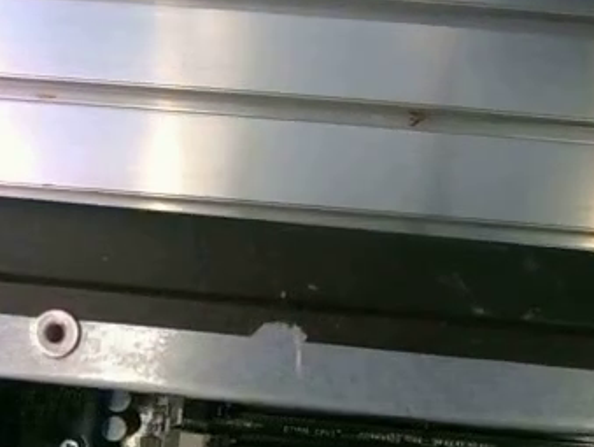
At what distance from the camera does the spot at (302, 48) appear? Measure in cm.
25.6 cm.
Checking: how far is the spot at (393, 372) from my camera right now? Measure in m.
0.070 m.
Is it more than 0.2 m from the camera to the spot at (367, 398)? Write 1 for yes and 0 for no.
0
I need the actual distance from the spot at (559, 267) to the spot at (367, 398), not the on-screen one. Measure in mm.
24 mm.
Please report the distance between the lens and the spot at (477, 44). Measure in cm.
25.7 cm.
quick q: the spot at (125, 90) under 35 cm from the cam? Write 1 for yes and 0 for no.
1
